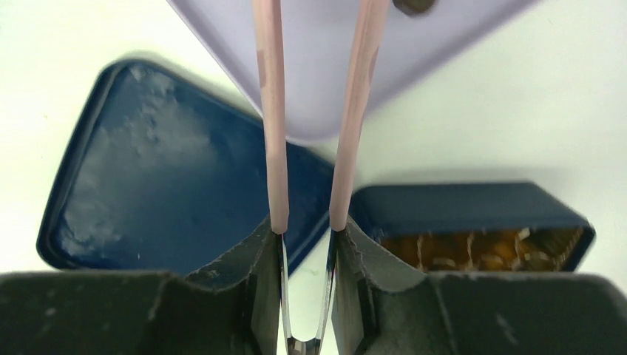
Compute the depth of the point at (253, 157) in camera coordinates. Use cm.
roughly 23.2 cm
Guess how far the point at (523, 80) is from the lens. Use cm.
roughly 23.2 cm
Give the 3D distance separating the point at (125, 80) and the point at (602, 107). Use cm.
roughly 35.2 cm
please estimate depth for the point at (602, 107)
Use cm.
roughly 25.3 cm
Please report the distance between the lens and the point at (322, 209). Use cm.
roughly 26.4 cm
